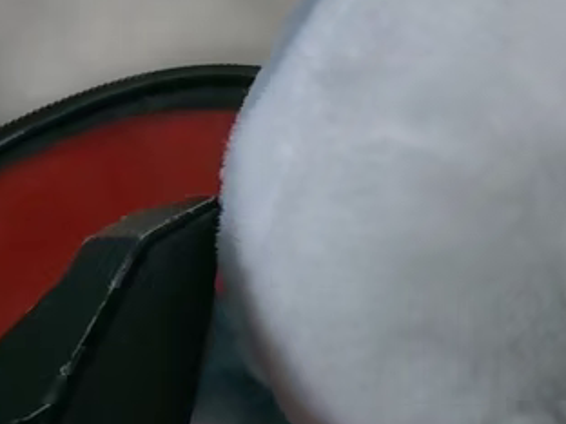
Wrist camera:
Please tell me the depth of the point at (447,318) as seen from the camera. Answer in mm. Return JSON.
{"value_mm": 77}

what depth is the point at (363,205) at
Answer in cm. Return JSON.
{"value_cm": 7.7}

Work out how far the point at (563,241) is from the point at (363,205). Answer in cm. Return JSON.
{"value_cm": 2.2}

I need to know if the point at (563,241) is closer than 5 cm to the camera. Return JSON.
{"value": false}

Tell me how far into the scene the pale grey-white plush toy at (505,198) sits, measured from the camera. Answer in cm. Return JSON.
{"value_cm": 7.6}

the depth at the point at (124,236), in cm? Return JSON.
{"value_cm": 8.1}

